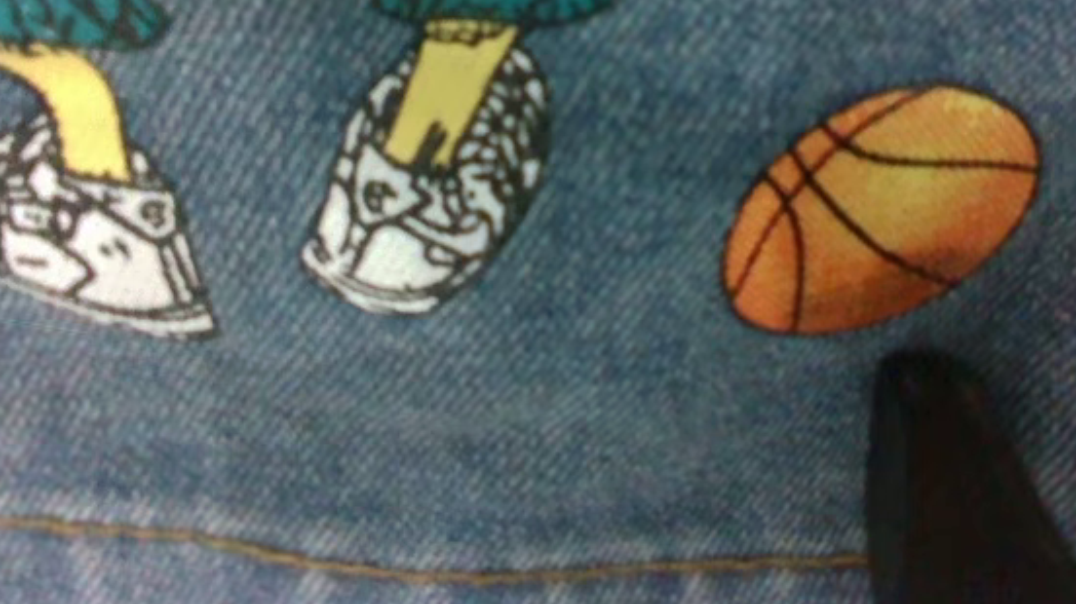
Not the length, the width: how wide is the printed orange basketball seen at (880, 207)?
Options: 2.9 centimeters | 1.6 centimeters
2.9 centimeters
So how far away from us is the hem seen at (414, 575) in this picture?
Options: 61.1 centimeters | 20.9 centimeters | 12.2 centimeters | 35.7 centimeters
12.2 centimeters
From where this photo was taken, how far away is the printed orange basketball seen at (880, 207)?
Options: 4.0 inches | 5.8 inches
4.0 inches
